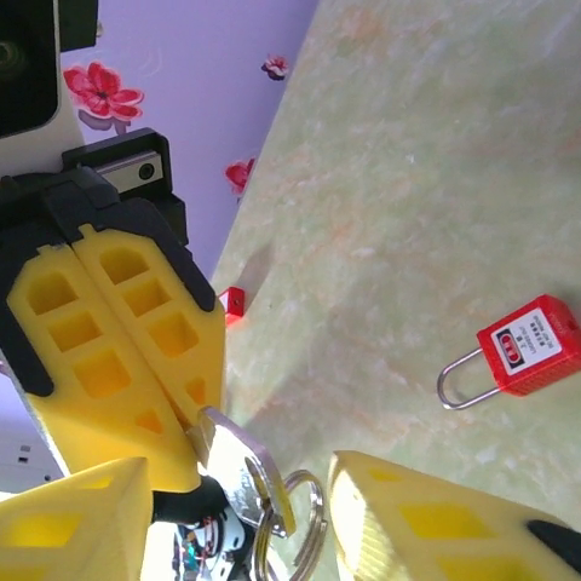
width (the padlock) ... 4.1 centimetres.
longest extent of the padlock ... 9.4 centimetres.
